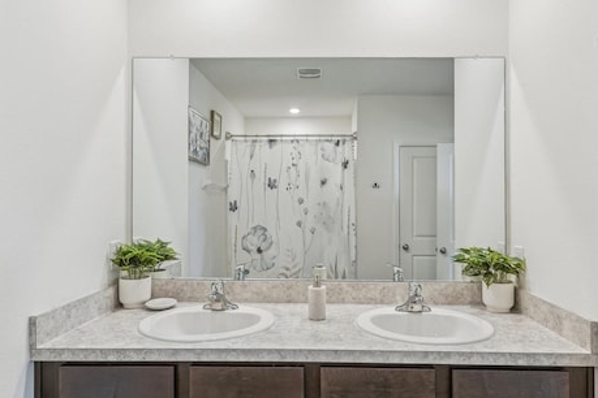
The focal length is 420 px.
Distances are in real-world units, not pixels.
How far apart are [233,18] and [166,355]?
151 centimetres

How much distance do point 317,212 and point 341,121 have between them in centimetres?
46

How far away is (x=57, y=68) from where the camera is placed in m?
1.53

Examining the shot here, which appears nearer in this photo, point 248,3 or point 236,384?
point 236,384

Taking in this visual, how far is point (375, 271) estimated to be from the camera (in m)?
1.96

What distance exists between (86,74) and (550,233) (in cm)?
190

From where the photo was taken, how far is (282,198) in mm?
2059

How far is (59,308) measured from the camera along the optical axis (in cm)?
151

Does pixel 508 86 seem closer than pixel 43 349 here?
No

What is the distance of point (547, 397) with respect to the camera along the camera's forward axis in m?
1.26

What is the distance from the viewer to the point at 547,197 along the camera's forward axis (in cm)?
153

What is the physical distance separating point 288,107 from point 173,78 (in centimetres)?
57

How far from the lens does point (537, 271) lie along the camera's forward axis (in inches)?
63.7

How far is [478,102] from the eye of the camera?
1.93m

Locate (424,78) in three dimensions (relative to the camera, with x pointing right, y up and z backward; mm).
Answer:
(591, 566, -1946)

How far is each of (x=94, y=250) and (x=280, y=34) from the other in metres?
1.26

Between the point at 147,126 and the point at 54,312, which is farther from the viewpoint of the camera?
the point at 147,126

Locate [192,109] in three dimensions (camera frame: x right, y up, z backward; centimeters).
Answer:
(-51, 43, -205)

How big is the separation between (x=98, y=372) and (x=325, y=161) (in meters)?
1.27

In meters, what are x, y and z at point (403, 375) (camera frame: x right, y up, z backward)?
(0.34, -0.57, -1.31)

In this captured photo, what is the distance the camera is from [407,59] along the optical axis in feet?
6.34
